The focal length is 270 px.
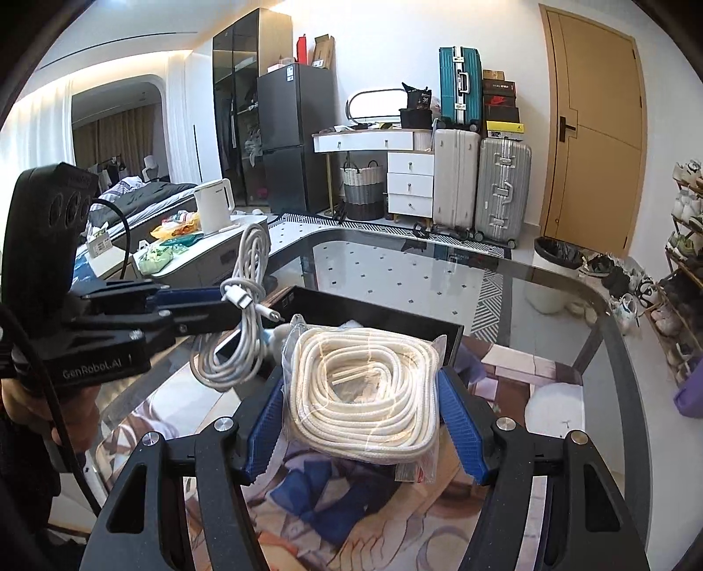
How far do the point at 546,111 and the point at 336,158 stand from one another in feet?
6.102

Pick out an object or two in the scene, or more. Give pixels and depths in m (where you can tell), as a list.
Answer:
- kettle [213, 207]: 0.975 m
- cable [246, 281]
- black box [396, 316]: 0.241 m

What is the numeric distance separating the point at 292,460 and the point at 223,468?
16.4 centimetres

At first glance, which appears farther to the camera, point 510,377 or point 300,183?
point 300,183

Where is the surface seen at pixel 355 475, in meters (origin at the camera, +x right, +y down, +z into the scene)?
(-0.008, 0.136, 0.184)

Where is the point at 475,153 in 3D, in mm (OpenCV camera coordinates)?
(711, -969, 1436)

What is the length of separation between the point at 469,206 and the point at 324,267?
1.514 m

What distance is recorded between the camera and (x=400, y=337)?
0.129 meters

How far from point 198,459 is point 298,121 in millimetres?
2380

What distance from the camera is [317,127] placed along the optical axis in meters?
1.955

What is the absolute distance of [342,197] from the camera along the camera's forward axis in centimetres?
237.8

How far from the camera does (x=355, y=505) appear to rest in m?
0.162

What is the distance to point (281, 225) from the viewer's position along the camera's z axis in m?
2.144

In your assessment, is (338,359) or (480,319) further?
(480,319)

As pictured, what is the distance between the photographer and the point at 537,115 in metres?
1.358

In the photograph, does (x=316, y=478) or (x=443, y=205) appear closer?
(x=316, y=478)

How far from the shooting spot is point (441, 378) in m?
0.109

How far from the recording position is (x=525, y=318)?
35.5 centimetres
